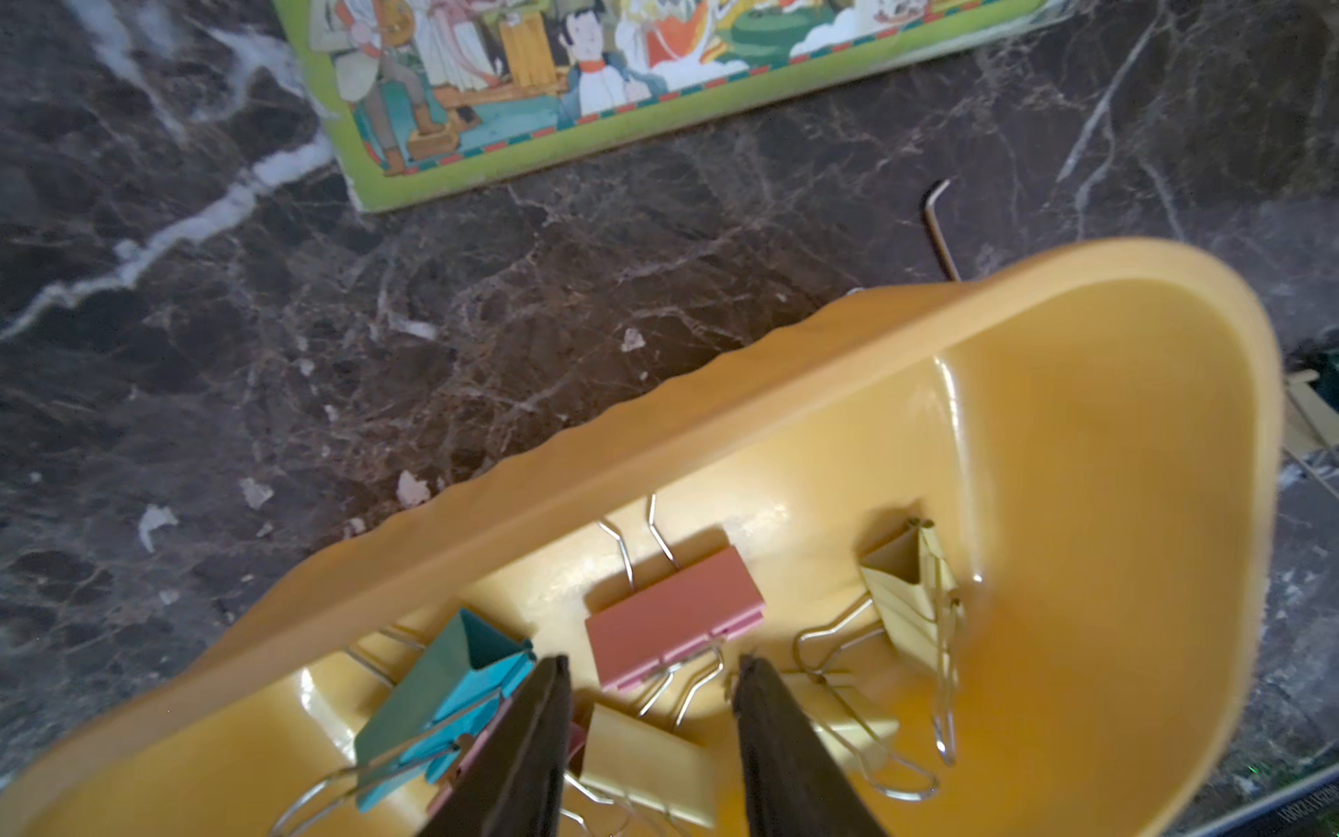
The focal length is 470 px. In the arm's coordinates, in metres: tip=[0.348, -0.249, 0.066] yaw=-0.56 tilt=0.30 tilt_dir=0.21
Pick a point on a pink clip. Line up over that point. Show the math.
Pink clip: pixel (674, 616)
Spot straight below the gripper: (619, 554)
Gap right in the picture ~ 0.015 m
Gap up in the picture ~ -0.014 m
Picture right, in the arm's axes = (cos(yaw), sin(yaw)) = (cos(-0.56), sin(-0.56)) = (0.847, -0.531)
Picture up, in the arm's axes = (-sin(yaw), cos(yaw)) = (0.531, 0.847)
Move = gap right * picture right + gap up * picture up = 0.015 * (0.847, -0.531) + (-0.014) * (0.531, 0.847) = (0.005, -0.020) m
Goal = tip + move = (0.348, -0.249) + (0.005, -0.020) = (0.353, -0.269) m
Length of the move = sqrt(0.005**2 + (-0.020)**2) = 0.021 m
Lined up before moving (within 0.02 m)? 0.021 >= 0.02, so no
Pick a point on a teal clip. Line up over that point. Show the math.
Teal clip: pixel (442, 689)
Spot straight below the gripper: (619, 554)
Gap right in the picture ~ -0.049 m
Gap up in the picture ~ -0.022 m
Picture right, in the arm's axes = (cos(yaw), sin(yaw)) = (cos(-0.56), sin(-0.56)) = (0.847, -0.531)
Picture up, in the arm's axes = (-sin(yaw), cos(yaw)) = (0.531, 0.847)
Move = gap right * picture right + gap up * picture up = -0.049 * (0.847, -0.531) + (-0.022) * (0.531, 0.847) = (-0.053, 0.007) m
Goal = tip + move = (0.348, -0.249) + (-0.053, 0.007) = (0.295, -0.242) m
Length of the move = sqrt((-0.053)**2 + 0.007**2) = 0.053 m
Lined up before moving (within 0.02 m)? 0.053 >= 0.02, so no
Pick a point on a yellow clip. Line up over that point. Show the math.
Yellow clip: pixel (645, 754)
Spot straight below the gripper: (619, 554)
Gap right in the picture ~ 0.005 m
Gap up in the picture ~ -0.061 m
Picture right, in the arm's axes = (cos(yaw), sin(yaw)) = (cos(-0.56), sin(-0.56)) = (0.847, -0.531)
Picture up, in the arm's axes = (-sin(yaw), cos(yaw)) = (0.531, 0.847)
Move = gap right * picture right + gap up * picture up = 0.005 * (0.847, -0.531) + (-0.061) * (0.531, 0.847) = (-0.028, -0.054) m
Goal = tip + move = (0.348, -0.249) + (-0.028, -0.054) = (0.320, -0.303) m
Length of the move = sqrt((-0.028)**2 + (-0.054)**2) = 0.061 m
Lined up before moving (within 0.02 m)? 0.061 >= 0.02, so no
